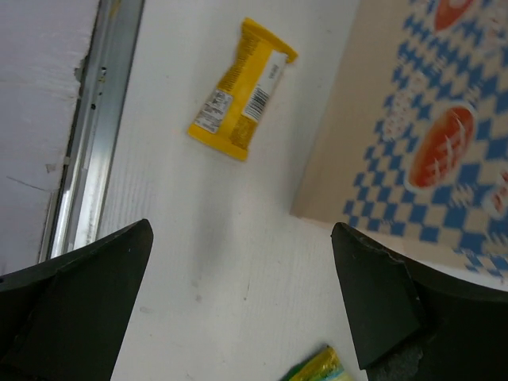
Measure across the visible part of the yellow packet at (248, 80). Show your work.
Physical span ≈ 13.1 cm
Edge pixels: (215, 147), (273, 34)
Span in the image = sqrt((273 - 215)^2 + (147 - 34)^2) = 127 px
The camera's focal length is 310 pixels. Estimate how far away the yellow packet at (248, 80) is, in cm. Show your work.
Distance = focal length * physical span / span in the image = 310 * 13.1 / 127 = 32.0 cm
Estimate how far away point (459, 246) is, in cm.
14.5
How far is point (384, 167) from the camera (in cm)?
21.6
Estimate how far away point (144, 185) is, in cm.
31.2
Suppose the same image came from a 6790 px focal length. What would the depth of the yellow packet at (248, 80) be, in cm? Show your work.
Distance = focal length * physical span / span in the image = 6790 * 13.1 / 127 = 700.4 cm
